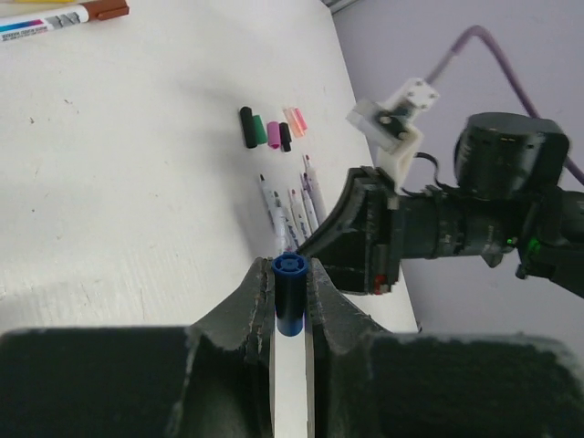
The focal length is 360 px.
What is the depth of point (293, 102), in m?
0.49
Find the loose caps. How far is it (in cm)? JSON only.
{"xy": [269, 130], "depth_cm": 41.0}
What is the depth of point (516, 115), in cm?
27.2
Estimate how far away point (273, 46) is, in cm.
47.4
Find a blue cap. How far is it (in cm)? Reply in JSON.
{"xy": [289, 294], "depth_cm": 12.4}
